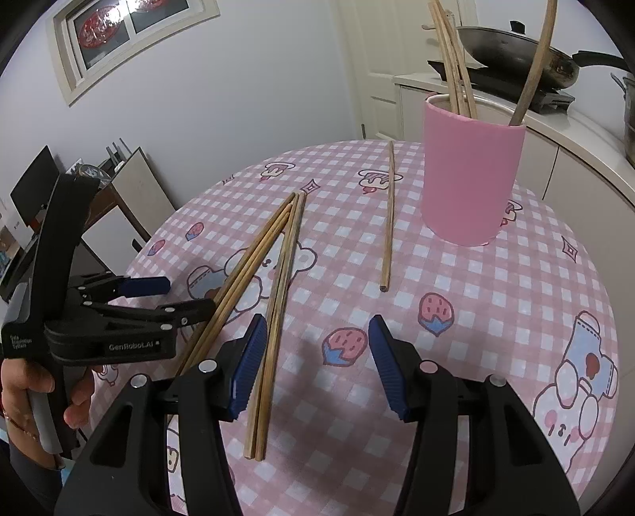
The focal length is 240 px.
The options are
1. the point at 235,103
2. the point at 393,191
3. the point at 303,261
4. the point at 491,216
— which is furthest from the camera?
the point at 235,103

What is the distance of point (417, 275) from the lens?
6.87 inches

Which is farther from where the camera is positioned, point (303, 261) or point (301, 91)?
point (301, 91)

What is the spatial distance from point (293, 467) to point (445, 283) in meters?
0.162

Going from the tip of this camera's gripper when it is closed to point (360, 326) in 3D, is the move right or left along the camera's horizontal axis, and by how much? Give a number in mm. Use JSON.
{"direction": "right", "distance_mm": 29}

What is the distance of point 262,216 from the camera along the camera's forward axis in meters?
0.265

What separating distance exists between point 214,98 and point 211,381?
5.015 feet

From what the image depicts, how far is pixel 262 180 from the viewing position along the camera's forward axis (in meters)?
0.323

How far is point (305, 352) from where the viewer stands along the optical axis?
15.5 cm

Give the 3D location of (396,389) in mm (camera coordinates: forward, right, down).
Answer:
(73, 28, 45)

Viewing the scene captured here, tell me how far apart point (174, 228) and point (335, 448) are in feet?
1.049

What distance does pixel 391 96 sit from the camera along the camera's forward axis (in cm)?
109.0

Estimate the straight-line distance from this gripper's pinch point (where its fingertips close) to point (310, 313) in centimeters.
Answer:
4.5

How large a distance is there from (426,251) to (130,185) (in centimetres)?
115.7

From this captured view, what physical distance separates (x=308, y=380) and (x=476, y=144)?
7.18 inches

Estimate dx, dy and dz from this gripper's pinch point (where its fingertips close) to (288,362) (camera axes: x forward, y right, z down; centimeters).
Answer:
(2.3, -1.9, 3.2)

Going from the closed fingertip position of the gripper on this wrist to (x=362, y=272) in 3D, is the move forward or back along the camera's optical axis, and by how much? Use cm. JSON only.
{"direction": "forward", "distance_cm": 5.8}

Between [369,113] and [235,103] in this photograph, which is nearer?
[235,103]

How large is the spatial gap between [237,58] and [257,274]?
145.4cm

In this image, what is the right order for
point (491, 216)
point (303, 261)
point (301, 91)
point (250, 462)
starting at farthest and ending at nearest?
1. point (301, 91)
2. point (303, 261)
3. point (491, 216)
4. point (250, 462)

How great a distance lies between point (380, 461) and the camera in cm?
9.8

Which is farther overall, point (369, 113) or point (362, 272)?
point (369, 113)

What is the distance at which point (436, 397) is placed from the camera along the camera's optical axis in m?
0.059

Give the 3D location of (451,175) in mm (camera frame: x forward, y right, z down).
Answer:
(147, 96, -59)

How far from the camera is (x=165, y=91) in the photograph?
37.32 inches

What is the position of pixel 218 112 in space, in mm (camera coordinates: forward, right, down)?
(1180, -573, -862)

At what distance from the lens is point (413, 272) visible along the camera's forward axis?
0.177 meters
